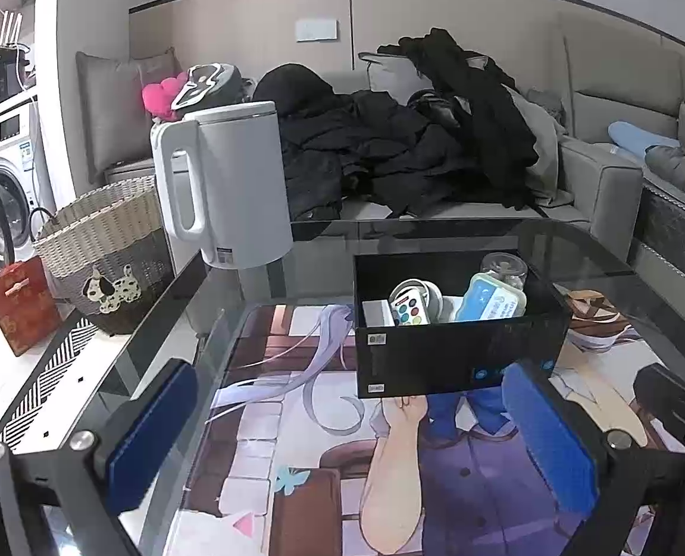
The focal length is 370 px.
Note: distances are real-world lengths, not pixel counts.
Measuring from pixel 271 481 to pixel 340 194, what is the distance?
74.4 centimetres

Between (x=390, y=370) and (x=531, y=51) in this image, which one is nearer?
(x=390, y=370)

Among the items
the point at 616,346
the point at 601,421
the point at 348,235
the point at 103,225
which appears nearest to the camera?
the point at 601,421

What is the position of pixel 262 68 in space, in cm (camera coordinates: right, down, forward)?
(-34.1, -87.1, 132.7)

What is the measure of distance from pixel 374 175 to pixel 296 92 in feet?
1.307

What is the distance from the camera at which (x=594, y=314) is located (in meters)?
0.354

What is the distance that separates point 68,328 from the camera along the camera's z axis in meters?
1.054

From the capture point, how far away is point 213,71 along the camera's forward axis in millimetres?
1198

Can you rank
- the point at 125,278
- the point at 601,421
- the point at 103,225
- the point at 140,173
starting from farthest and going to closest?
the point at 140,173 > the point at 125,278 > the point at 103,225 > the point at 601,421

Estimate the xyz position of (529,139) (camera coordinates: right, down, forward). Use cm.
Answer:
(49.9, -36.4, 83.2)

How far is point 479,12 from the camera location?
1165mm

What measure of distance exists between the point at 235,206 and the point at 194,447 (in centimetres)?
32.4

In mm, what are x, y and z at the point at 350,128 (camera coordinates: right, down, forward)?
(24, -454, 1045)

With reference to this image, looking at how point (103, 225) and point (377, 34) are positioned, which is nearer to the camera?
point (103, 225)

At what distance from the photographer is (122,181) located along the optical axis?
1121 millimetres

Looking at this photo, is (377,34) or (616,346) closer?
(616,346)

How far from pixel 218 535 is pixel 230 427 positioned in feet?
0.313

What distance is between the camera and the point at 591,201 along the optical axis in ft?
2.787

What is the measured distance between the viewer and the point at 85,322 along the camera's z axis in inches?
42.90

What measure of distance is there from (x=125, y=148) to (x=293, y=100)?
69.3 centimetres

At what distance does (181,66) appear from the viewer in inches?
51.44

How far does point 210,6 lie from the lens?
1183 millimetres

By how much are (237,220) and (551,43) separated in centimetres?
156.1
